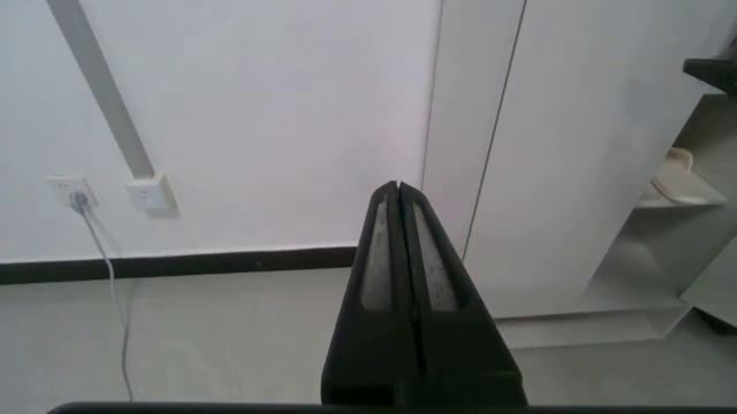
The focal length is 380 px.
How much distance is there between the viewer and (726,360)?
74.7cm

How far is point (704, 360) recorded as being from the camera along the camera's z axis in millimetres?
745

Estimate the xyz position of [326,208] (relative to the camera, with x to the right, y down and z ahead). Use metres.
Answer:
(-0.082, -0.003, 0.746)

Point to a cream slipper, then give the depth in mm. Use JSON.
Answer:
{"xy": [675, 178], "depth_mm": 625}

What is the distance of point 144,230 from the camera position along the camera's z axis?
0.735 metres

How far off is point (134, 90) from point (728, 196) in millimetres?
927

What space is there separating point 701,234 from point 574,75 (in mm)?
456

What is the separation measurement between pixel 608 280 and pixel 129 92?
2.894 ft

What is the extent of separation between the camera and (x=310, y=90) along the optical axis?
0.601m

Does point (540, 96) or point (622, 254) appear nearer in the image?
point (540, 96)

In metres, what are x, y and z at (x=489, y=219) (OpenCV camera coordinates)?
(0.158, 0.012, 0.485)

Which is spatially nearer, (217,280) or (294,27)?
(294,27)

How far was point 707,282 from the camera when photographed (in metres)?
0.619

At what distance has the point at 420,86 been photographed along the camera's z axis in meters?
0.609

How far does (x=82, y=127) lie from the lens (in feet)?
1.968

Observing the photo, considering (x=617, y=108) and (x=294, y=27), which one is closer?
(x=617, y=108)

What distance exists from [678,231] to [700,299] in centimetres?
12.0

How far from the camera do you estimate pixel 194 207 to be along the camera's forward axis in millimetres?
714
